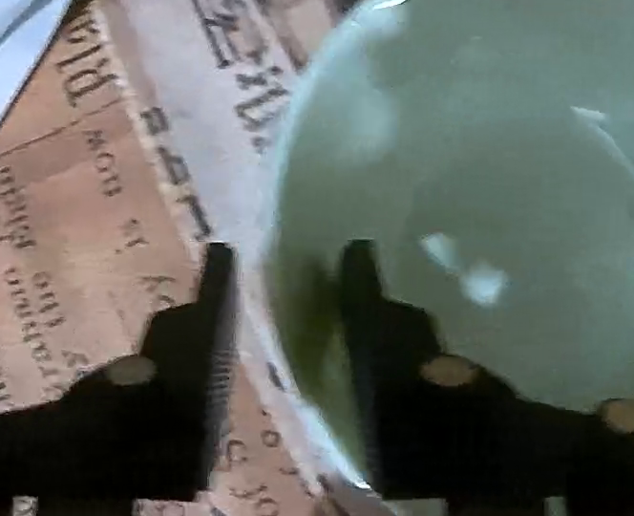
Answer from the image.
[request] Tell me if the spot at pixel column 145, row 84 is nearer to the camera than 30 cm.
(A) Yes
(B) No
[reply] (A)
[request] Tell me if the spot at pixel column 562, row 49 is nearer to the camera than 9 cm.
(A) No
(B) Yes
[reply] (A)
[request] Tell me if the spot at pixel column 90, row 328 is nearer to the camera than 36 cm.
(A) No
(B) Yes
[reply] (B)
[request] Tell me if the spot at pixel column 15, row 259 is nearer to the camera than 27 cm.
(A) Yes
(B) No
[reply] (A)
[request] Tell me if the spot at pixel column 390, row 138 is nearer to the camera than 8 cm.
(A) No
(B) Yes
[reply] (A)
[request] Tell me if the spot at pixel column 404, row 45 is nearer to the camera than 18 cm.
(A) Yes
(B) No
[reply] (A)
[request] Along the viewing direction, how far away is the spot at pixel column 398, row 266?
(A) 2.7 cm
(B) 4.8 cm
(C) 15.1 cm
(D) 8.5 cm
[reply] (C)
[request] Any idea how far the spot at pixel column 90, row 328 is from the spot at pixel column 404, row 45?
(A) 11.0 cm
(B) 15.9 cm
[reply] (A)
